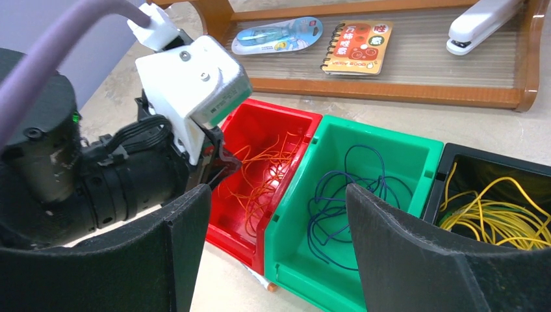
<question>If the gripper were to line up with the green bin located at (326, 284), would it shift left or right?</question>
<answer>Measured against the claw, the green bin lies right.</answer>
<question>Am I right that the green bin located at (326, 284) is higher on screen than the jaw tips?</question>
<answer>No.</answer>
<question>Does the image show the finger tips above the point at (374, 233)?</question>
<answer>Yes.</answer>
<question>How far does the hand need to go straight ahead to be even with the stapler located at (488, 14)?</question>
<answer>Along the tool axis, the stapler located at (488, 14) sits beyond the tool tip by 25.3 centimeters.</answer>
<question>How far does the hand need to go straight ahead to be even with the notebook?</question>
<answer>Ignoring sideways offset, the notebook is ahead of the fingertips along the tool axis by 31.9 centimeters.</answer>
